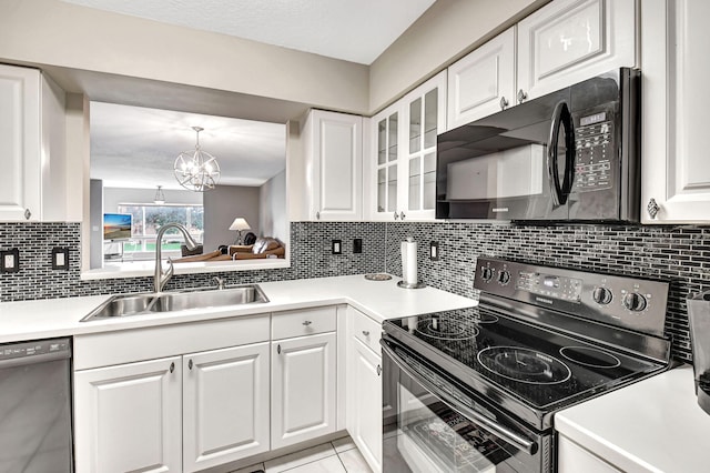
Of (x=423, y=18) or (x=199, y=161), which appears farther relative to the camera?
(x=199, y=161)

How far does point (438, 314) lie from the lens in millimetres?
1495

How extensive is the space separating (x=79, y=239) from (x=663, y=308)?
101 inches

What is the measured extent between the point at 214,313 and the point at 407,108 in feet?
4.81

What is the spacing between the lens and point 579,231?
50.9 inches

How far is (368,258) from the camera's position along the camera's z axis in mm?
2633

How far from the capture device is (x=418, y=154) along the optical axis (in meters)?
1.78

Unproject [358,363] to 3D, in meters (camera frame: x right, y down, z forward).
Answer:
(0.02, 0.65, 1.73)

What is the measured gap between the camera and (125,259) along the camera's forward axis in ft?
28.2

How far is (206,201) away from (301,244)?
7590 millimetres

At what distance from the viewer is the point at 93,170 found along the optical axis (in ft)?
20.7

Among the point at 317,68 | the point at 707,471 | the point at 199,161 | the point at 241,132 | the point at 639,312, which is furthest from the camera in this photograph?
the point at 199,161

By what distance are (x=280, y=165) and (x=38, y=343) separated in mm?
5079

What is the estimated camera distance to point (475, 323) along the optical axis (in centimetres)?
138

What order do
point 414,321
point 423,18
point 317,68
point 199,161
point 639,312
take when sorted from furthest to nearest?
point 199,161
point 317,68
point 423,18
point 414,321
point 639,312

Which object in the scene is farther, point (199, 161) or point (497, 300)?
point (199, 161)

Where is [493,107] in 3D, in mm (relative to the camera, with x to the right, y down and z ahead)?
(531, -497, 1308)

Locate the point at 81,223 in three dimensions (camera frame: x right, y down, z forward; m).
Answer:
(-1.50, -0.07, 1.86)

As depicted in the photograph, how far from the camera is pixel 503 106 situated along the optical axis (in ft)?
4.12

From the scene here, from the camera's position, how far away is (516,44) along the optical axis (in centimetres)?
122

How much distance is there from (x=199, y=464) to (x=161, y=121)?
3.20m

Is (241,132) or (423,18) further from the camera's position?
(241,132)

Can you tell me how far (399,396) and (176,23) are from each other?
2054mm
